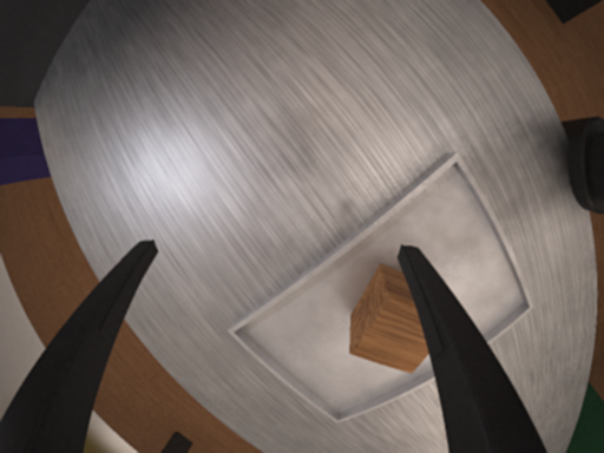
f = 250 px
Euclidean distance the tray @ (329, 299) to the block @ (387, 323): 63 millimeters.
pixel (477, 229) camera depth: 154 millimeters.
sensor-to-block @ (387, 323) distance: 131 millimeters.
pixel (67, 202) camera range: 234 millimeters.
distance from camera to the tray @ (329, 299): 187 millimeters.
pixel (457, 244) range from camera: 160 millimeters.
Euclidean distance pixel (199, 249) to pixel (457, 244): 206 millimeters.
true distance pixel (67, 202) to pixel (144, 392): 1929 millimeters.
